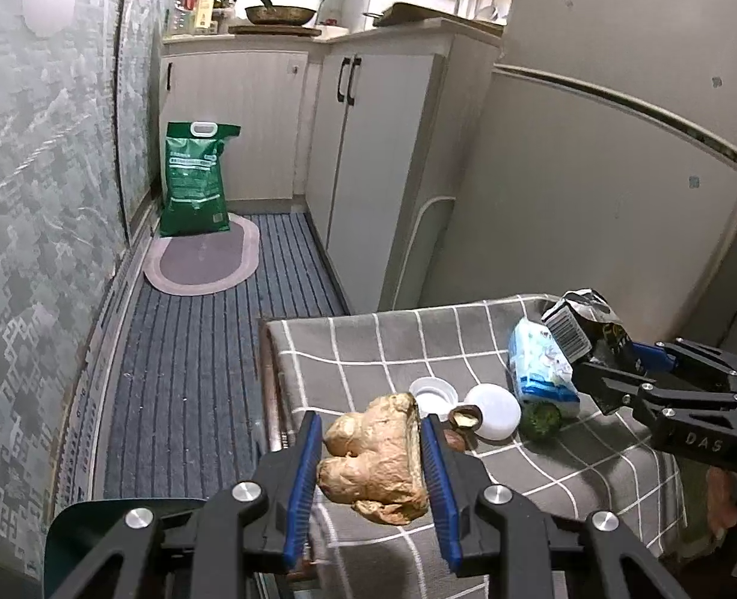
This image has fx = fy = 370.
**Is point 163,233 located more distant from the camera compared to point 455,58? Return a boolean.**
true

**If you measured straight from point 202,269 to point 75,178 with a ruler, what would you get? A rough figure will do. Tell me briefly.**
Best guess: 584 mm.

**How far do you reckon point 450,558 is from point 455,58? A rough figure will do. Tell me briefly.**
roughly 608 mm

**Depth-wise, which is further back, point 246,383 or point 202,269? Tell me briefly.**
Point 202,269 lies farther out.

**Compare point 450,558 with point 448,236: which one is closer to the camera? Tell me briefly.**
It's point 450,558.

